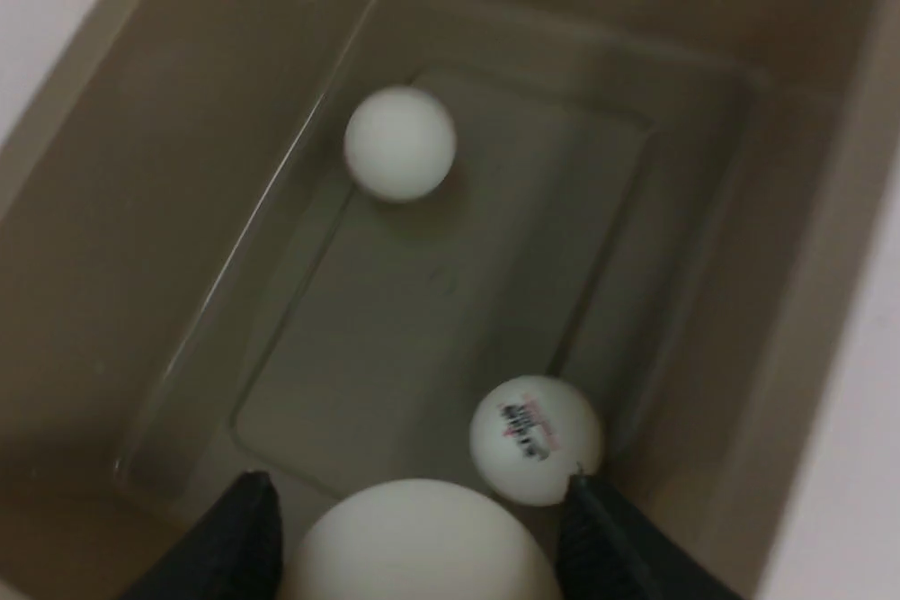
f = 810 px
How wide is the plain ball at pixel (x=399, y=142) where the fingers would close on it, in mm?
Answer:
41 millimeters.
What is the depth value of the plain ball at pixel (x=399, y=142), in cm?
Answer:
29.3 centimeters.
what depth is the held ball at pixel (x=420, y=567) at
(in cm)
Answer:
11.0 centimeters.
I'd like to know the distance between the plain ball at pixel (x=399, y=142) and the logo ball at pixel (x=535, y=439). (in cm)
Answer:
11.7 centimeters.
